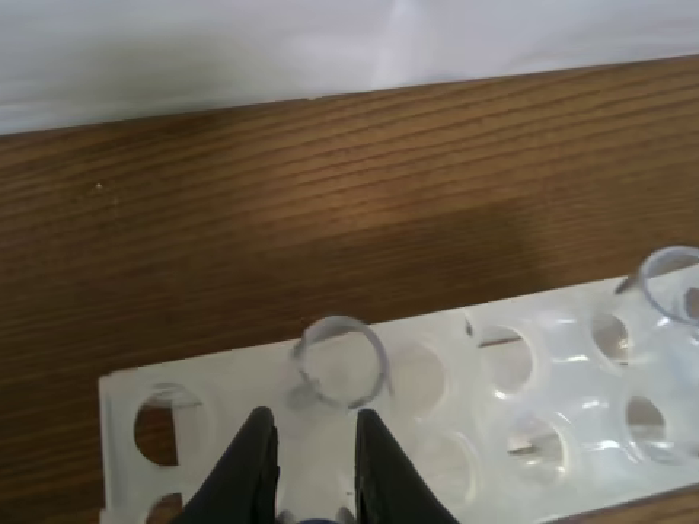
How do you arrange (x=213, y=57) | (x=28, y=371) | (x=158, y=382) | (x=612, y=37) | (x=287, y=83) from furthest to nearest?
(x=612, y=37)
(x=287, y=83)
(x=213, y=57)
(x=28, y=371)
(x=158, y=382)

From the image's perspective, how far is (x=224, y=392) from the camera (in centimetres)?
12.5

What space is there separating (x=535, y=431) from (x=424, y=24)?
0.191 meters

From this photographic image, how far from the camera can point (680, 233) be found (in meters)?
0.261

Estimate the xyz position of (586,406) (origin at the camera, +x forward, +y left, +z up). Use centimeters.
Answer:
(13.3, -6.4, -4.0)

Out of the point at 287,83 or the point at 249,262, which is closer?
the point at 249,262

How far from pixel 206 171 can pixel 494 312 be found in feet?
0.520

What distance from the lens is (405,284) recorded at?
8.94 inches

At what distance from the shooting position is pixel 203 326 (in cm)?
20.6

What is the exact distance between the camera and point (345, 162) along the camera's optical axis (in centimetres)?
24.5

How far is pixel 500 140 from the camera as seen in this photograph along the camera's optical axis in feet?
0.873

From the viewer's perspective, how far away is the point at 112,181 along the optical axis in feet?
0.735

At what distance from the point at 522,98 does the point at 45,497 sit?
0.305 m

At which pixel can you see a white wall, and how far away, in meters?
(294, 42), 0.222 meters

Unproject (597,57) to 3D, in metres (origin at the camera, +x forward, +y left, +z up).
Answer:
(0.287, -0.145, 0.120)

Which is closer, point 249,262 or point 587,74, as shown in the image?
point 249,262

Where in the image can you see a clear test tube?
[340,363]

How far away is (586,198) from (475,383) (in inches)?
6.77

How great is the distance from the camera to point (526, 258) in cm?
24.2
